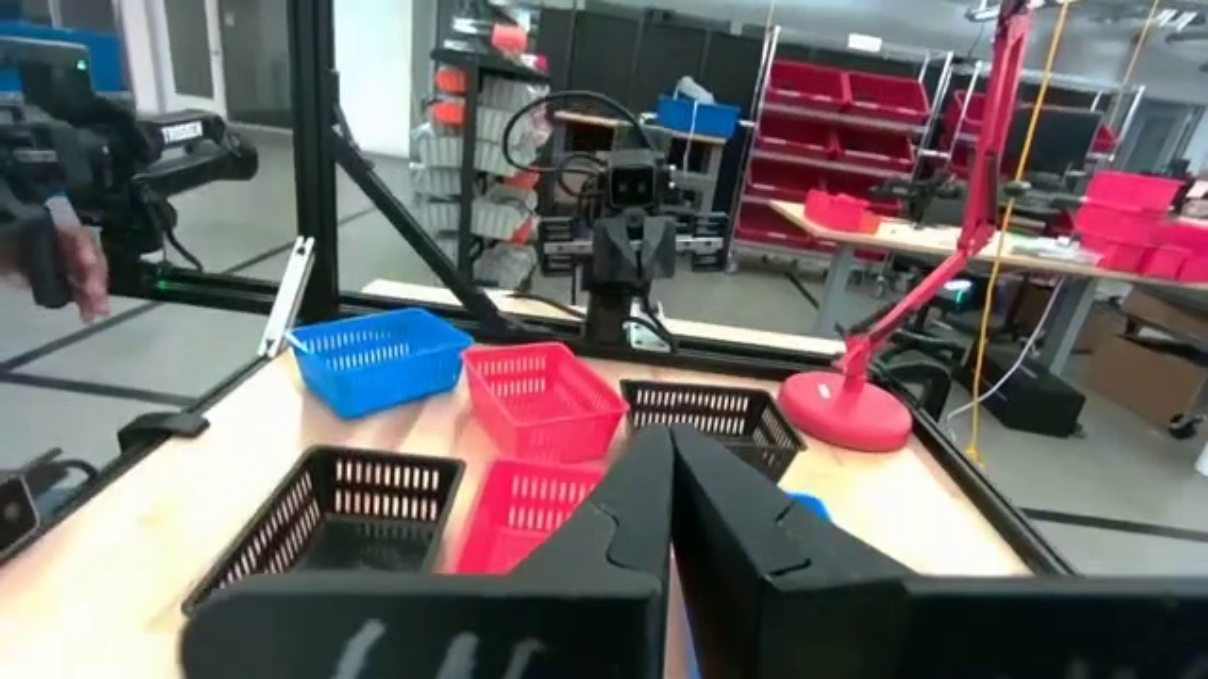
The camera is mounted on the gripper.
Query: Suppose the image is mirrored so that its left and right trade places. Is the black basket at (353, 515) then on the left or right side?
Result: Right.
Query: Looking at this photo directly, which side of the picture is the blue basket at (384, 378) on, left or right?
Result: Left.
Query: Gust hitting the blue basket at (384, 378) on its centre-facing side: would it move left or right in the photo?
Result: Left.
